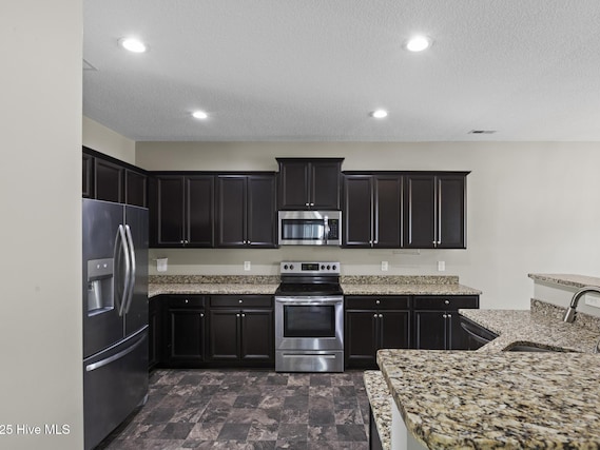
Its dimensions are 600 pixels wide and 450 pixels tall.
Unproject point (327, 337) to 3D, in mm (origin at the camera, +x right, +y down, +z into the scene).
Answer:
(316, 1274, 3481)

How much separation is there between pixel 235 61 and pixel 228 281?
8.98ft

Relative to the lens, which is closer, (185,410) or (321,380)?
(185,410)

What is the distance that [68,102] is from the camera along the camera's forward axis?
0.80 metres

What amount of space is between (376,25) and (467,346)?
2.39 meters

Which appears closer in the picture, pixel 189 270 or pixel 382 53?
pixel 382 53

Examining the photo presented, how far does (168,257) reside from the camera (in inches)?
163

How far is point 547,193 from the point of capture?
155 inches

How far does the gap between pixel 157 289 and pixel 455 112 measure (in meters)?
3.77

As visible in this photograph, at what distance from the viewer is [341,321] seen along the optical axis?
347 cm

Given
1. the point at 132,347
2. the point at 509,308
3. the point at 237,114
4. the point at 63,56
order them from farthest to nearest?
the point at 509,308 → the point at 237,114 → the point at 132,347 → the point at 63,56

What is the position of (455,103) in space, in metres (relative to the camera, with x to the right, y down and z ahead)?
(1.43, -1.12, 2.80)

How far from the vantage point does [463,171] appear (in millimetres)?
3799

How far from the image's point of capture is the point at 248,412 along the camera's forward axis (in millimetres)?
2732

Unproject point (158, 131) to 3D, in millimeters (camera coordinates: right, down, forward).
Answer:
(-1680, -1121, 3755)

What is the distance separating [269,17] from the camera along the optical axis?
169cm

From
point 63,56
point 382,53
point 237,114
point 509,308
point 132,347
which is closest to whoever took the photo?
point 63,56

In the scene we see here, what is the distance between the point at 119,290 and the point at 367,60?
2.50 meters

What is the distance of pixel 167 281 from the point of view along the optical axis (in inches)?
162

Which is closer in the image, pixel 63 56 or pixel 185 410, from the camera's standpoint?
pixel 63 56

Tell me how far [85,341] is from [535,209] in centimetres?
498

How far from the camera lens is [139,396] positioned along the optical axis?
2.73m

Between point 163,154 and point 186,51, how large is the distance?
2.39 metres
